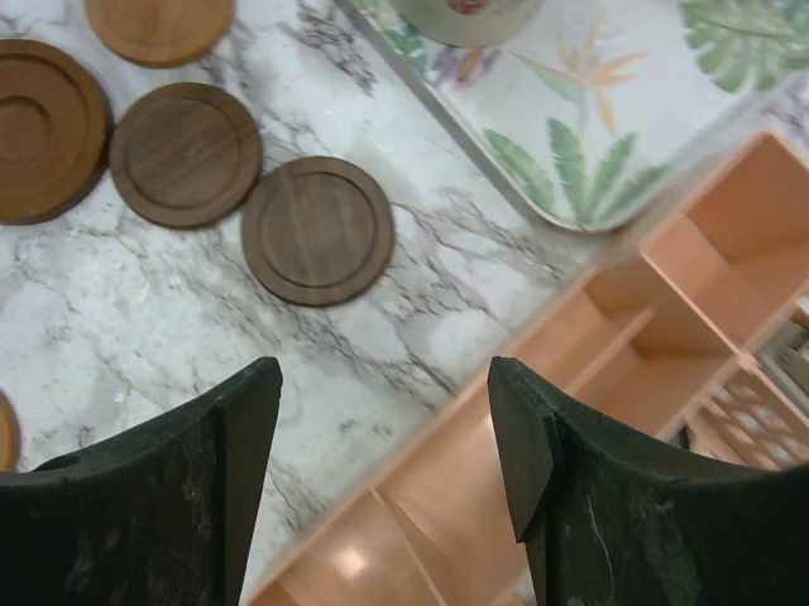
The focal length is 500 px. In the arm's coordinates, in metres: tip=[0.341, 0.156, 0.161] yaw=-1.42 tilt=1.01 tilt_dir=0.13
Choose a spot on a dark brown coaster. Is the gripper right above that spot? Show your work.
Dark brown coaster: pixel (319, 220)
Going straight down, the gripper lands at: (383, 369)
Gap right in the picture: about -0.036 m
Gap up in the picture: about 0.086 m
Picture right, in the arm's axes = (cos(yaw), sin(yaw)) = (cos(-1.42), sin(-1.42)) = (0.150, -0.989)
Picture up, in the arm's axes = (-sin(yaw), cos(yaw)) = (0.989, 0.150)
Move = gap right * picture right + gap up * picture up = -0.036 * (0.150, -0.989) + 0.086 * (0.989, 0.150) = (0.080, 0.049) m
Target = tip + move = (0.341, 0.156) + (0.080, 0.049) = (0.421, 0.205) m
Length of the move = sqrt(0.080^2 + 0.049^2) = 0.094 m
Lined up (within 0.02 m)? 0.094 >= 0.02, so no
